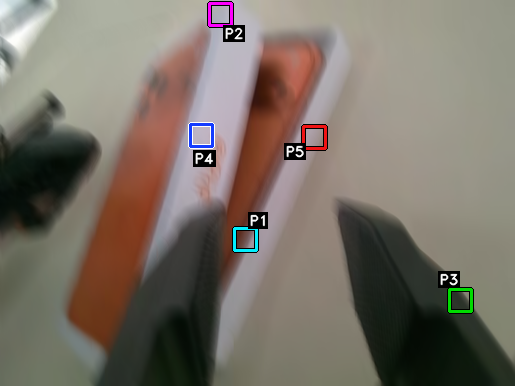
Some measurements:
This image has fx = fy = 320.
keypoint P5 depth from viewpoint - 17 centimeters
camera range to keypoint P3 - 6 centimeters
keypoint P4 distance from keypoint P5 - 6 centimeters
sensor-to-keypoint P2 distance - 15 centimeters
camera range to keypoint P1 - 14 centimeters
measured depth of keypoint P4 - 13 centimeters
